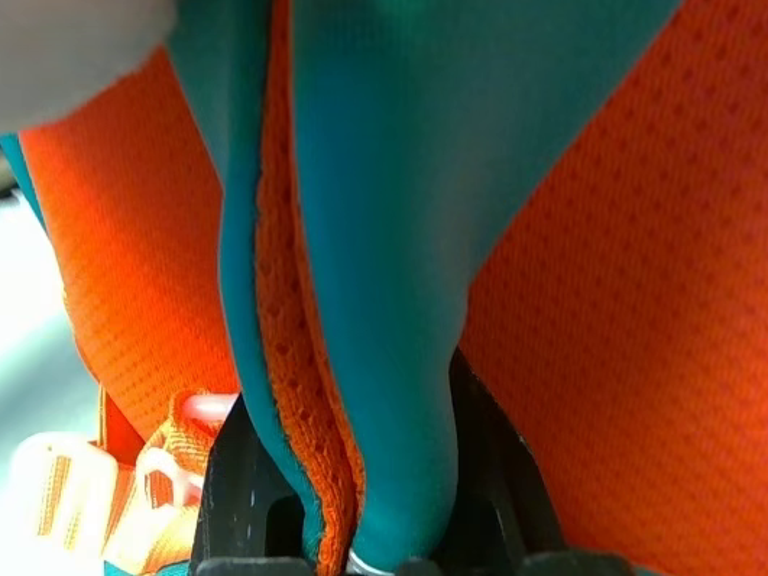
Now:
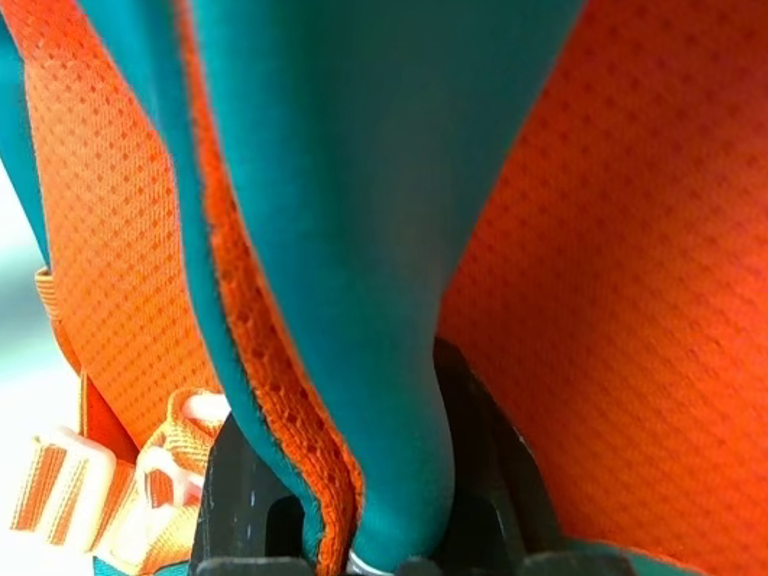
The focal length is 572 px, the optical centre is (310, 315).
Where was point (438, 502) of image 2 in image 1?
on the gripper
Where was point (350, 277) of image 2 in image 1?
moved
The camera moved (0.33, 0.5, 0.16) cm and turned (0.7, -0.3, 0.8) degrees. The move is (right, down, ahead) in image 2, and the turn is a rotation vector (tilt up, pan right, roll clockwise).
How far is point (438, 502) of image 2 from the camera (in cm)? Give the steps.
Same point in image 1: it moves with the camera, so can't triangulate
Depth by eye ~ 8.0 cm
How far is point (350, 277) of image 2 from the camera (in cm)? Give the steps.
Same point in image 1: it moved, so can't triangulate
Depth by eye ~ 6.3 cm
